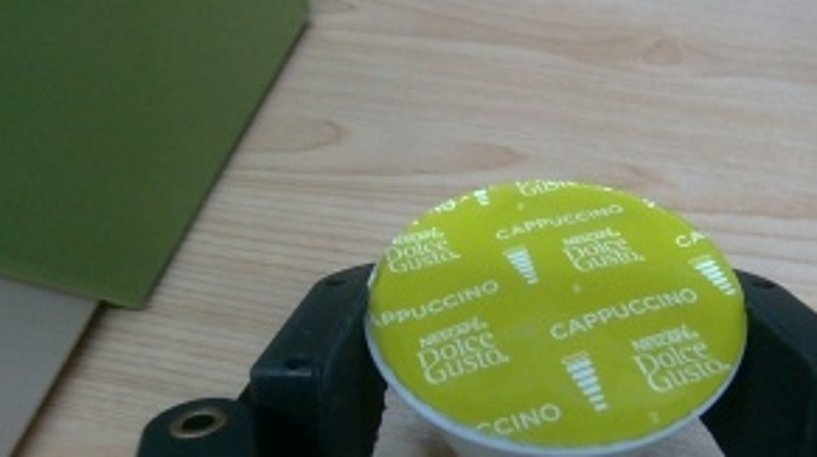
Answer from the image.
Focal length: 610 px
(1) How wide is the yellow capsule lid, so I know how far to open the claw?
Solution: 0.049 m
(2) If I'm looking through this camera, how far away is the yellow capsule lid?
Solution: 0.075 m
